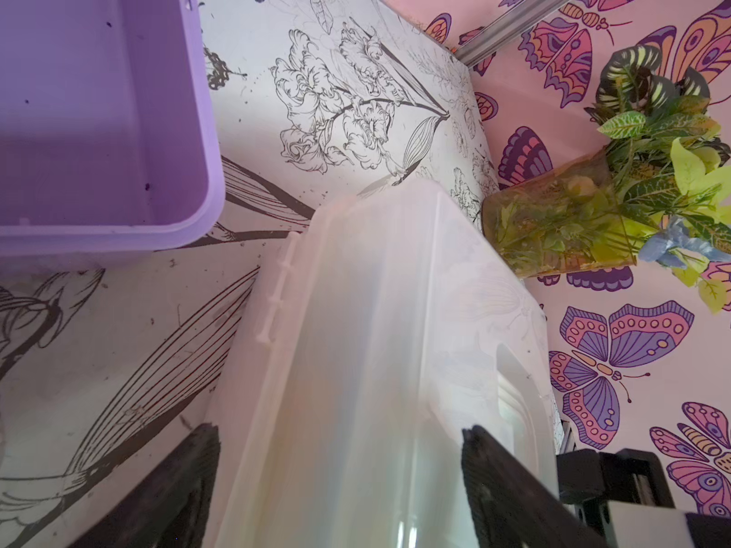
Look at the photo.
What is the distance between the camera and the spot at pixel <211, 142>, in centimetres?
11.2 centimetres, roughly.
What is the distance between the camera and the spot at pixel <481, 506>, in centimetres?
9.1 centimetres, roughly.
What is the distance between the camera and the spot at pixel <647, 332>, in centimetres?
55.4 centimetres, roughly.
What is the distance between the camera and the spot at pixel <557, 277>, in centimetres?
61.7 centimetres, roughly.
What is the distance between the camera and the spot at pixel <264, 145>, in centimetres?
22.1 centimetres, roughly.
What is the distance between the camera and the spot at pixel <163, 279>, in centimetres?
15.6 centimetres, roughly.
